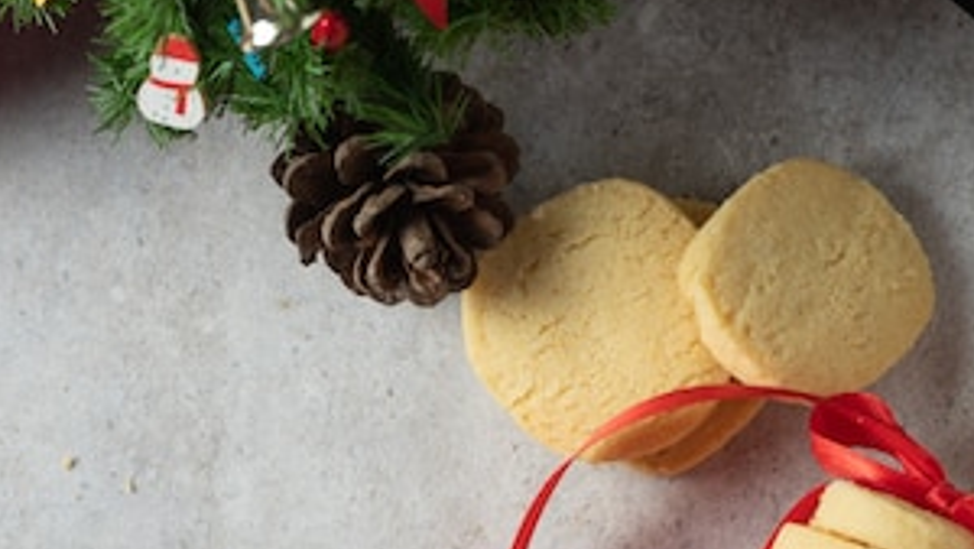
How much distance separates the camera from the pine cone at pixel (400, 206)? (in inches) Leave out the unit.
23.9

will need to grip the pine cone at pixel (400, 206), how wide is it
(in inches) Leave out the unit.
1.7

Measure how far the pine cone at pixel (400, 206) and the red ribbon at pixel (842, 459) are from each other. (in inches) Leave out the unit.
3.8

What depth would a depth sensor at the camera report for the red ribbon at pixel (842, 459)? (in inches) Leave out the unit.
23.9

